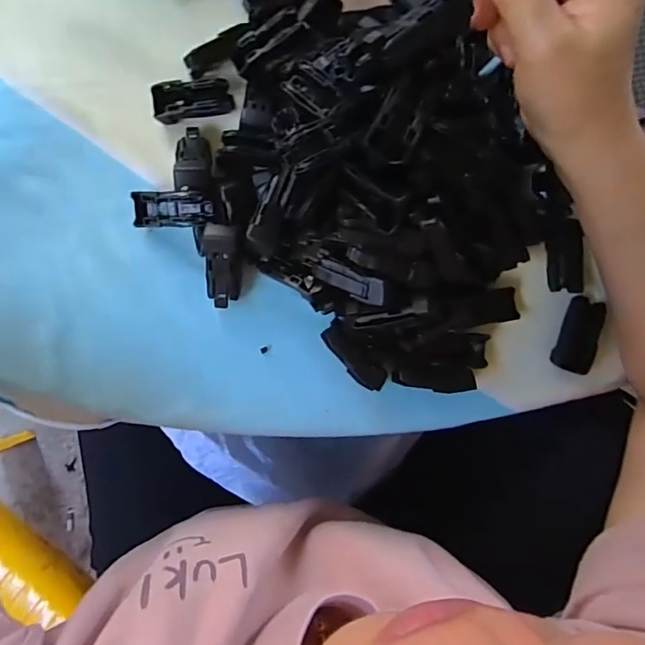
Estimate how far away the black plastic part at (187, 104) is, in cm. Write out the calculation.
Edge pixels: (153, 109), (231, 94)
Real size ≈ 4.8 cm
Apparent size = sqrt((231 - 153)^2 + (109 - 94)^2) = 79 px
Focal length ≈ 490 px
Depth = focal length * real size / apparent size = 490 * 4.8 / 79 = 29.8 cm
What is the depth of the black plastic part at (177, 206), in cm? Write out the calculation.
Edge pixels: (134, 210), (213, 207)
Real size ≈ 4.6 cm
Apparent size = sqrt((213 - 134)^2 + (210 - 207)^2) = 79 px
Depth = focal length * real size / apparent size = 490 * 4.6 / 79 = 28.5 cm
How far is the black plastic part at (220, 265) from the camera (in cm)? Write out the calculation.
Edge pixels: (217, 223), (225, 308)
Real size ≈ 4.8 cm
Apparent size = sqrt((225 - 217)^2 + (308 - 223)^2) = 85 px
Depth = focal length * real size / apparent size = 490 * 4.8 / 85 = 27.7 cm
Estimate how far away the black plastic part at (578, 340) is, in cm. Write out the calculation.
Edge pixels: (589, 298), (564, 370)
Real size ≈ 4.7 cm
Apparent size = sqrt((589 - 564)^2 + (370 - 298)^2) = 76 px
Depth = focal length * real size / apparent size = 490 * 4.7 / 76 = 30.3 cm
